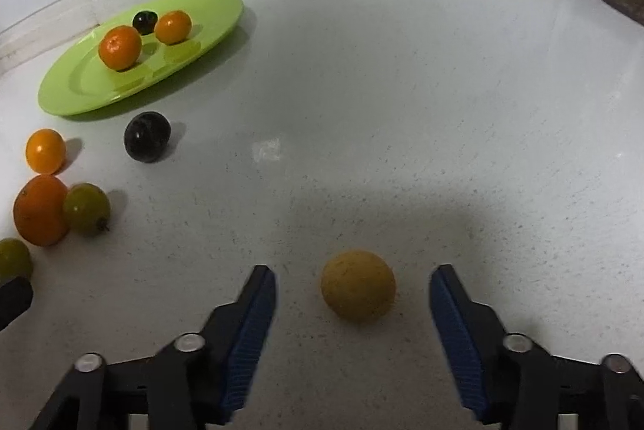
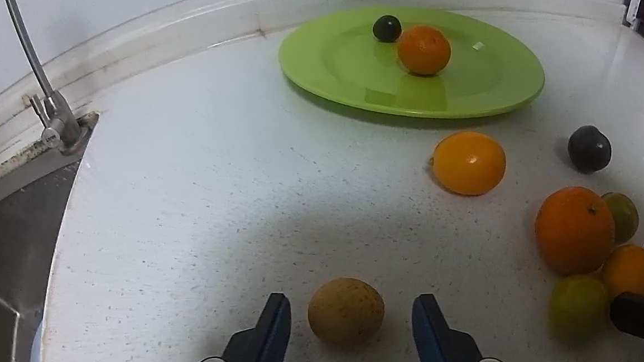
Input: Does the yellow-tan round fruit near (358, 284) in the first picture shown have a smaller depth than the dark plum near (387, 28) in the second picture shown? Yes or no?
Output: yes
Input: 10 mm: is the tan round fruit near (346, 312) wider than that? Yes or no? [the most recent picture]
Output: yes
